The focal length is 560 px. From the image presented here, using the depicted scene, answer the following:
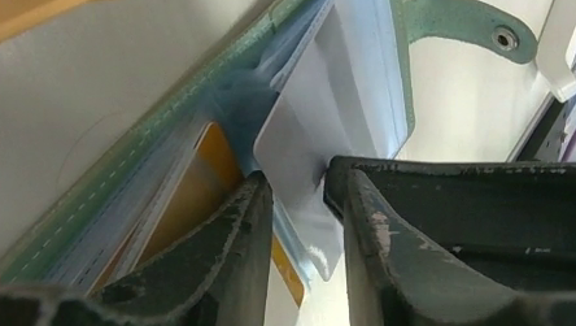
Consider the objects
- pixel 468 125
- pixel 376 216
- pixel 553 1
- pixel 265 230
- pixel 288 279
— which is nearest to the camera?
pixel 376 216

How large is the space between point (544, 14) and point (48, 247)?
1.123 ft

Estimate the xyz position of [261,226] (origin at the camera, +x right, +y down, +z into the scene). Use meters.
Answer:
(-0.006, 0.014, 0.130)

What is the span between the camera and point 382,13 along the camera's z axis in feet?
0.585

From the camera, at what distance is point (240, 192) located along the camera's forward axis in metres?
0.122

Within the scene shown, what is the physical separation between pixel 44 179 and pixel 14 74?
0.022m

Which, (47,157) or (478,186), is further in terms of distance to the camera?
(478,186)

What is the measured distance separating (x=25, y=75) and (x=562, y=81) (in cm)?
34.8

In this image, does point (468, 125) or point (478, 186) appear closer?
point (478, 186)

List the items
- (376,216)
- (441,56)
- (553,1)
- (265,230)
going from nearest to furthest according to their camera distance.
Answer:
(376,216) → (265,230) → (441,56) → (553,1)

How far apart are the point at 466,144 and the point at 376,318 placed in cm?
24.5

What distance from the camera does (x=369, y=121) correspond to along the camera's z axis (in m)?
0.190

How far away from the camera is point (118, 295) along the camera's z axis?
7.3cm

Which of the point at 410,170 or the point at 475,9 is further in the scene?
the point at 475,9

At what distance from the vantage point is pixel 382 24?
0.590ft

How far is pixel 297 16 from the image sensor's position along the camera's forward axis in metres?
0.144

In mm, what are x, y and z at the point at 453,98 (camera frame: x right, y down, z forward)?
(81, -32, 268)

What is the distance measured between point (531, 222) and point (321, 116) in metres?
0.063

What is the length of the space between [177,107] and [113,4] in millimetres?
28

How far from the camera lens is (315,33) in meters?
0.147

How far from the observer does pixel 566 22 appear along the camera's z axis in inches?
13.90

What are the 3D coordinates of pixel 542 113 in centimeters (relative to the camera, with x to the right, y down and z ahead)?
(20.0, -3.9, 42.7)

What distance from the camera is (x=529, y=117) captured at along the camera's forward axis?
1.342ft
